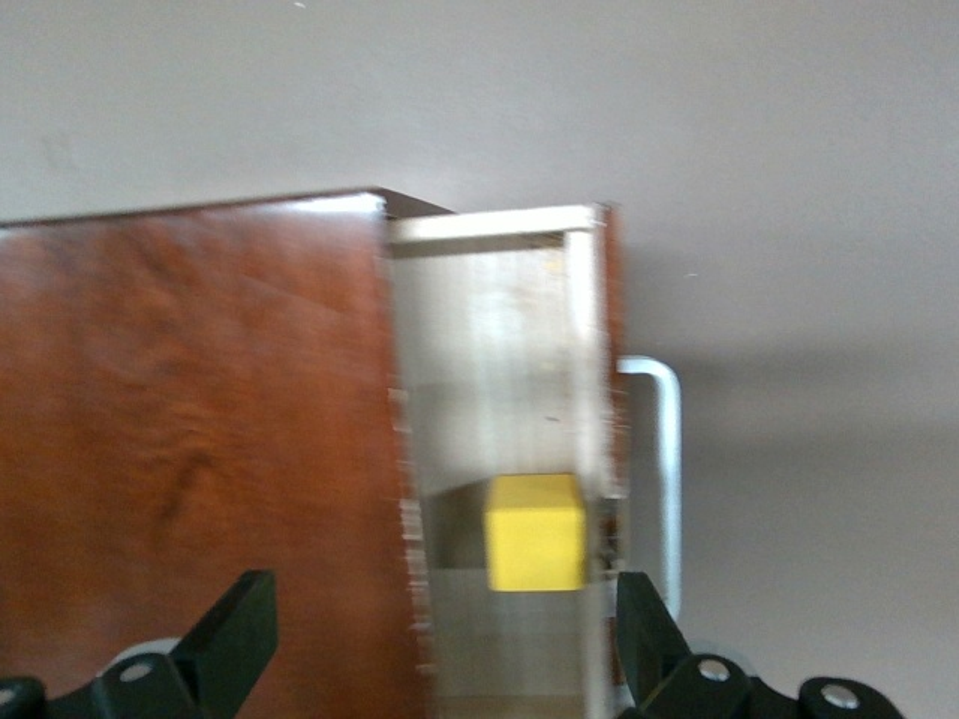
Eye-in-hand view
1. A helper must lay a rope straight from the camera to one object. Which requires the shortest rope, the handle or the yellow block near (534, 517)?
The yellow block
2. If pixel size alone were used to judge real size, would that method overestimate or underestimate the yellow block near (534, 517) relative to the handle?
Overestimate
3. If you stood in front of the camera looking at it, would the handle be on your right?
No
